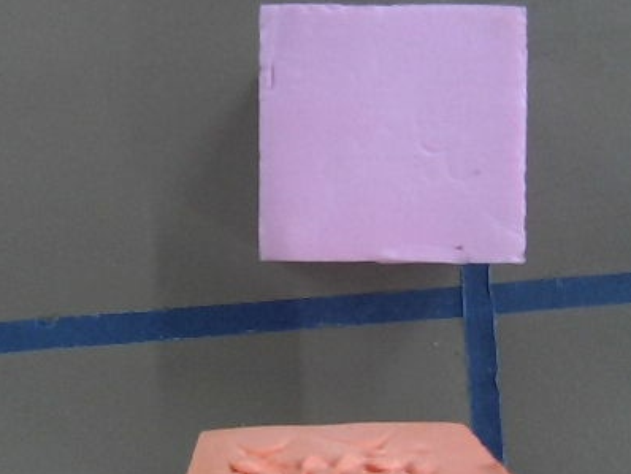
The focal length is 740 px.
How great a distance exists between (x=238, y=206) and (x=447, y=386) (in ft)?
0.29

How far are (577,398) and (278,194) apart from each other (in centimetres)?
12.8

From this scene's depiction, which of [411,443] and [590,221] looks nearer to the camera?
[411,443]

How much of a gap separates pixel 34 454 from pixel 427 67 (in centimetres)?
16.5

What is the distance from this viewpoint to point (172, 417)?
9.04 inches

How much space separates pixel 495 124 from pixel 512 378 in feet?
0.31

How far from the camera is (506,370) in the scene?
23.6cm

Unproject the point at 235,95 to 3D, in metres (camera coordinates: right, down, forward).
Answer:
(-0.025, -0.044, 0.231)

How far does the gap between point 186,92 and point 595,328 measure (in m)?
0.15

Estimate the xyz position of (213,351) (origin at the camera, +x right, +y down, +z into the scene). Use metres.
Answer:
(-0.032, 0.036, 0.230)

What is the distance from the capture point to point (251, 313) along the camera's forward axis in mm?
231

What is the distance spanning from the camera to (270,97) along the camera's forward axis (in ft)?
0.57

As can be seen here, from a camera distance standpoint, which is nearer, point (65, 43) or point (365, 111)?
point (365, 111)

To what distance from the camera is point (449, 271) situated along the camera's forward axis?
235 millimetres

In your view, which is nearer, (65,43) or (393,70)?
(393,70)

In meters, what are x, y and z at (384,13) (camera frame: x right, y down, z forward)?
(0.016, -0.053, 0.176)

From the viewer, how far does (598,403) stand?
0.24 meters

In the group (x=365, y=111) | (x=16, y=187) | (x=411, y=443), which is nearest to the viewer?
(x=411, y=443)

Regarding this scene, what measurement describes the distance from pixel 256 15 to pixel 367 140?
8.0 cm

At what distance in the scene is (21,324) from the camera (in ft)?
0.74

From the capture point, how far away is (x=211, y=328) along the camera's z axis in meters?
0.23

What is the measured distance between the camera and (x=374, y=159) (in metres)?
0.17

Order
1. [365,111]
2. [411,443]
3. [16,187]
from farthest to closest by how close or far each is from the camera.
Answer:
[16,187] > [365,111] > [411,443]
